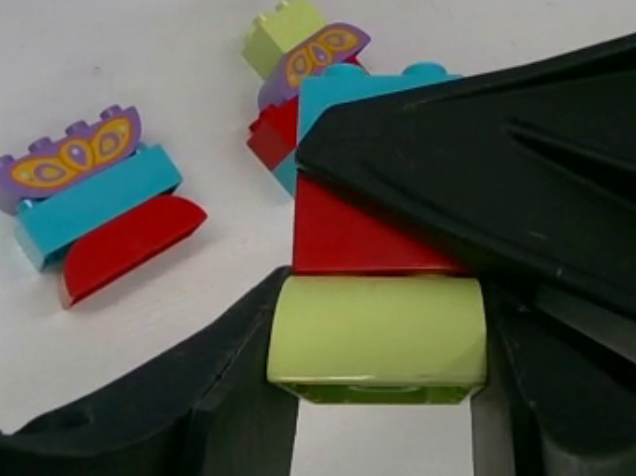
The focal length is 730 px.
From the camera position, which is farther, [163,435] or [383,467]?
[383,467]

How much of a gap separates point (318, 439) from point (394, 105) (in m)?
0.249

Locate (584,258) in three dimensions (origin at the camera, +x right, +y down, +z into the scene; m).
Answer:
(0.040, 0.003, 0.106)

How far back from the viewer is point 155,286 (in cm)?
33.3

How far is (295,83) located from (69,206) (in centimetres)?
11.7

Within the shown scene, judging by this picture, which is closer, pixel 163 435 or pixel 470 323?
pixel 163 435

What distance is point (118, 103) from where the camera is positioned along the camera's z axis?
347 millimetres

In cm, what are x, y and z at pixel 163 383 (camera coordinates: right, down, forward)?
(-1.8, 1.7, 9.2)

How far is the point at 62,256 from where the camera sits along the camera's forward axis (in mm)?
309

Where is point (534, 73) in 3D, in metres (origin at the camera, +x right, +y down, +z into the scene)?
(0.036, -0.027, 0.116)

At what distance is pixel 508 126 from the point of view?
0.115 metres

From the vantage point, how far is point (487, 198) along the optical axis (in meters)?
0.112

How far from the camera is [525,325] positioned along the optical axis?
0.108 m

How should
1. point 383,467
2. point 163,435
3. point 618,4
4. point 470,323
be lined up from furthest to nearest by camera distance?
1. point 618,4
2. point 383,467
3. point 470,323
4. point 163,435

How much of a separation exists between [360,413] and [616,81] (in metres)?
0.262

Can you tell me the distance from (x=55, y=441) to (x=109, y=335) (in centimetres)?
26.1

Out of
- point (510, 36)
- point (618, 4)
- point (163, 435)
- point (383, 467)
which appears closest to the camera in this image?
point (163, 435)

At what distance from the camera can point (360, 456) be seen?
13.67 inches

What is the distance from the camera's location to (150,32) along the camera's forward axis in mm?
362

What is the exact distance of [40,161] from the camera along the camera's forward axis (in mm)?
297

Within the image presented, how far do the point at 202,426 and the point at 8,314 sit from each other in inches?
9.99

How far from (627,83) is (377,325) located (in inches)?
2.26
